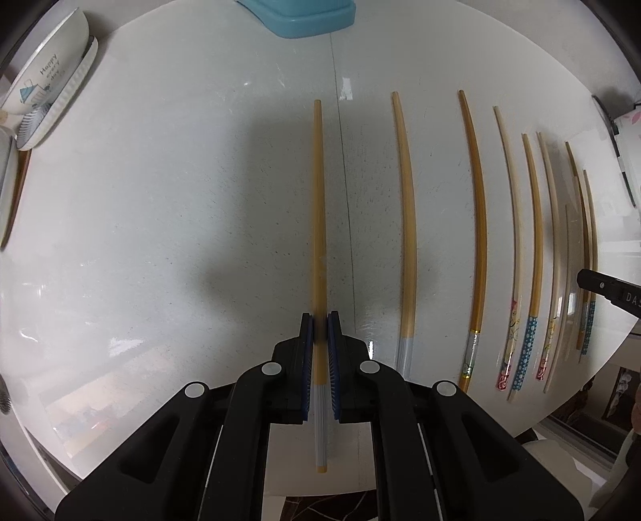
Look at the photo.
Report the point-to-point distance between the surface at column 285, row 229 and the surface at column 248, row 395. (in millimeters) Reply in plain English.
approx 83mm
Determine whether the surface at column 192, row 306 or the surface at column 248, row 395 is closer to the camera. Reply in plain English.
The surface at column 248, row 395, by the look of it.
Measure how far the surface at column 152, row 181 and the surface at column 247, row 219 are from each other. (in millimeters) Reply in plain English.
Straight line: 71mm.
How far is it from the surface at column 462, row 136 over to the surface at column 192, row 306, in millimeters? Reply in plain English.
It comes to 200mm.
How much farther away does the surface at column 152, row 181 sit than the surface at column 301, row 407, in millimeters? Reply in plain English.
Something like 55mm.
